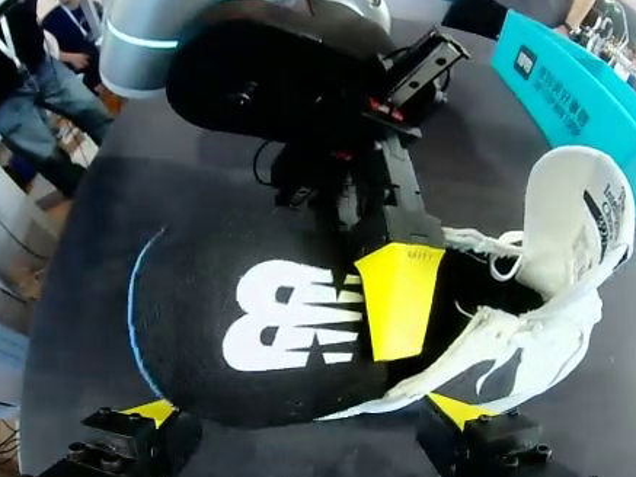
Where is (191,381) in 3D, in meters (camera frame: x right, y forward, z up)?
(-0.032, 0.066, -0.035)

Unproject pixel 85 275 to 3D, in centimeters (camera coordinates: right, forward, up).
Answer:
(-22.5, 23.2, -2.6)

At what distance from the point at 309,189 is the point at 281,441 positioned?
0.160 meters

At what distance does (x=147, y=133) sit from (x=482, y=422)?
0.429 m

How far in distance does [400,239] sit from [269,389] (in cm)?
6.0

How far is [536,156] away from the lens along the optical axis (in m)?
0.330

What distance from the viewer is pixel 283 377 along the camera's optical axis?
78 mm

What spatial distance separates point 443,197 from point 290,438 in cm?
24.7

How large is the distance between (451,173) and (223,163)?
0.772ft

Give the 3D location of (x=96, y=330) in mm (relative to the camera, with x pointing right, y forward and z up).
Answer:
(-191, 204, -72)

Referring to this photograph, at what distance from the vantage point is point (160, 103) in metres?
0.377

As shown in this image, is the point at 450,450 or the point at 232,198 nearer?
the point at 450,450

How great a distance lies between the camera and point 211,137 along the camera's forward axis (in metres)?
0.325

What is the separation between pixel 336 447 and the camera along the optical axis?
0.166 metres

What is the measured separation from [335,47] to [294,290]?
9.6cm

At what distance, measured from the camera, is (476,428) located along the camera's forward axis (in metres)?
0.064

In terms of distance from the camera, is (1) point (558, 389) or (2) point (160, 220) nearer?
(1) point (558, 389)

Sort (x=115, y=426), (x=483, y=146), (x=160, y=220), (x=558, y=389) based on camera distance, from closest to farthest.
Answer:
1. (x=115, y=426)
2. (x=558, y=389)
3. (x=160, y=220)
4. (x=483, y=146)

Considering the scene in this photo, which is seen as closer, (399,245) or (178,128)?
(399,245)

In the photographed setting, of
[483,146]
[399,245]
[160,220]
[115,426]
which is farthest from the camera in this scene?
[483,146]

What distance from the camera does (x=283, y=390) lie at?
77mm

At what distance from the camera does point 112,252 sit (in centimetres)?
24.5

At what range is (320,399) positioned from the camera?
8.3cm
